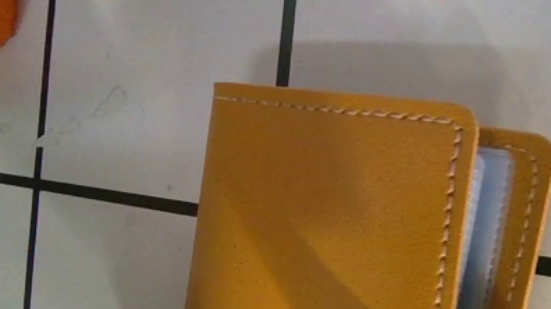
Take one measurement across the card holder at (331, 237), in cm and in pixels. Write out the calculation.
True size ≈ 7.8 cm
Edge pixels: (196, 238), (533, 266)
Size in pixels = √((533 - 196)² + (266 - 238)²) = 338 px
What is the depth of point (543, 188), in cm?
10.6
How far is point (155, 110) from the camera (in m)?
0.165
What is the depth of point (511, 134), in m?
0.110
